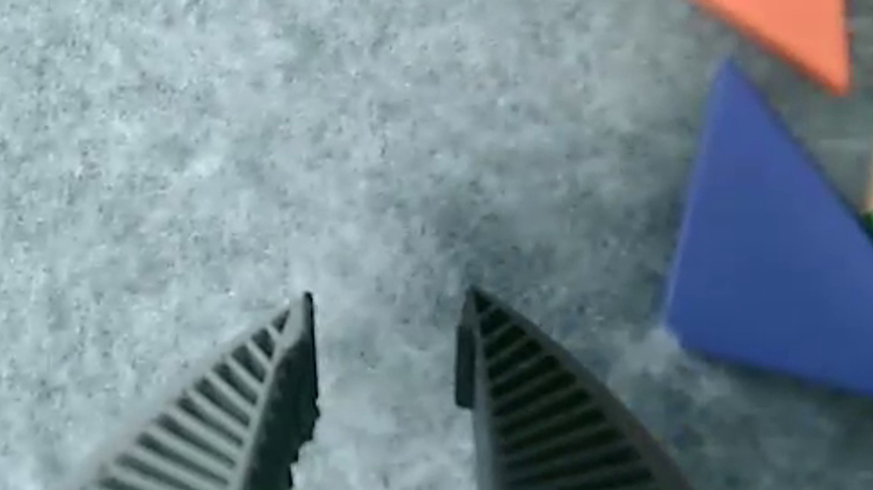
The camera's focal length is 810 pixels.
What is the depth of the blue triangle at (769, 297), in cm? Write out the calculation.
True span ≈ 2.9 cm
Opposite edges: (702, 351), (860, 227)
Span in pixels = √((860 − 702)² + (351 − 227)²) = 201 px
Distance = focal length × true span ÷ span in pixels = 810 × 2.9 ÷ 201 = 11.7 cm
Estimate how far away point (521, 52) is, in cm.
14.8
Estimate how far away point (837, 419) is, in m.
0.123
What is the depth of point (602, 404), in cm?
10.2
